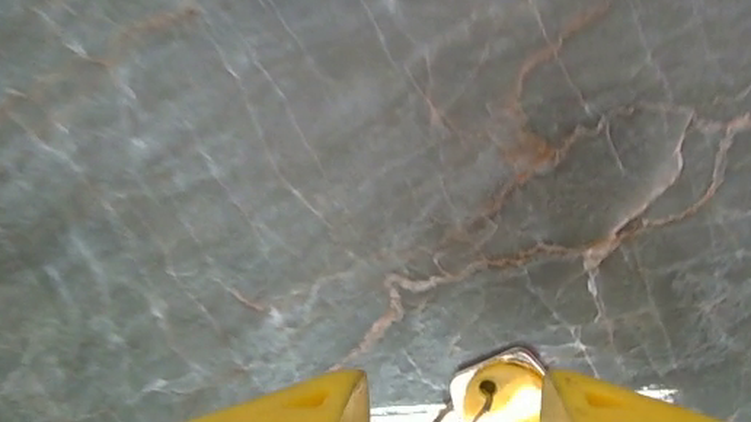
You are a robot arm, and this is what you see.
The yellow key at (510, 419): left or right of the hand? Right, judging by the image.
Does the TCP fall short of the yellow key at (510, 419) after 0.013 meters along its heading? yep
